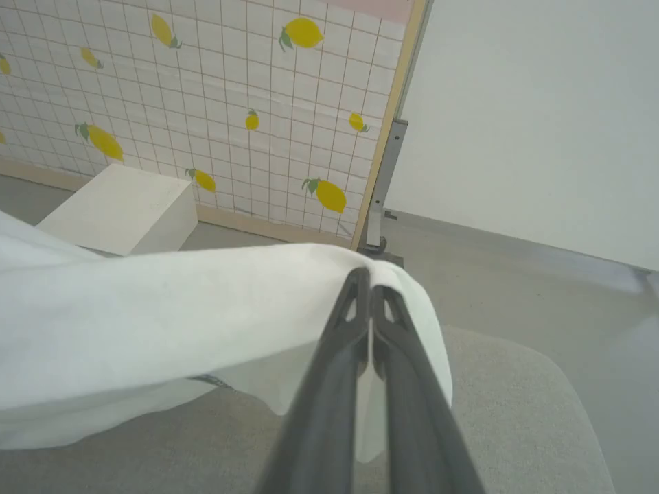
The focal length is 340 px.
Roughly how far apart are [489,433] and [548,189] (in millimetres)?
842

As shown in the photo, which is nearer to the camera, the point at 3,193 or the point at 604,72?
the point at 604,72

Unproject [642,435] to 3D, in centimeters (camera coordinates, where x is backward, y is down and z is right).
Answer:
(-73.3, 45.7, 75.4)

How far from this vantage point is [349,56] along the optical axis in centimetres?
66.0

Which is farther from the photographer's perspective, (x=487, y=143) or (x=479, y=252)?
(x=479, y=252)

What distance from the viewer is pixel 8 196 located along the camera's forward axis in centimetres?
102.6

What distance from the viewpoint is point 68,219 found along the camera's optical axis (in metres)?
0.799

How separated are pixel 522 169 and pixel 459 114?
0.255 metres

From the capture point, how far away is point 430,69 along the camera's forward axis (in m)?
0.798

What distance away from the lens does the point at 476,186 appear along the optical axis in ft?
3.230

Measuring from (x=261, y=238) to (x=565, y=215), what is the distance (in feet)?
3.063

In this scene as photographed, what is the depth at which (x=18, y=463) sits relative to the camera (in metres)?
0.282

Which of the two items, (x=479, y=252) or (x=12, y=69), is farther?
(x=479, y=252)

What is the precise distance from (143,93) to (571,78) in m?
1.000

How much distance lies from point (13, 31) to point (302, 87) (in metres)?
0.646

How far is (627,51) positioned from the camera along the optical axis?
68.2 centimetres

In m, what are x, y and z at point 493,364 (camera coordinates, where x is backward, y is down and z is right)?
(-0.430, 0.156, 0.217)

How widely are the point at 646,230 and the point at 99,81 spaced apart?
156.8cm

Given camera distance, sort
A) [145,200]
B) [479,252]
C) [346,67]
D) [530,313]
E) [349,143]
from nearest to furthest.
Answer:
[346,67] → [349,143] → [145,200] → [530,313] → [479,252]

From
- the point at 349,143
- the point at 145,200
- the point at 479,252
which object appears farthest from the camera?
the point at 479,252

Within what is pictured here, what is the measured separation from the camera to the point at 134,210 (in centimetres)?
84.1

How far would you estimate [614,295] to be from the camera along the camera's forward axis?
1.062 m

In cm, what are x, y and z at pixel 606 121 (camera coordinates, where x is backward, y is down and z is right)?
(-78.8, -32.0, 70.2)
